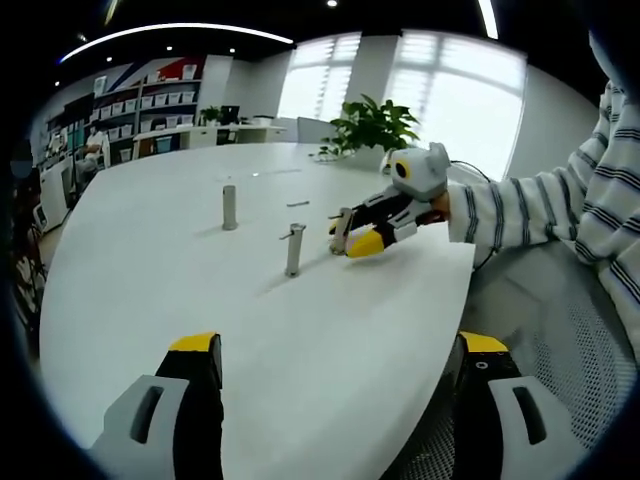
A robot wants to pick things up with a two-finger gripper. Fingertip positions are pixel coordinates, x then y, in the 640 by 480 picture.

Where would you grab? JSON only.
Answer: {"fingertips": [[287, 238], [305, 264]]}

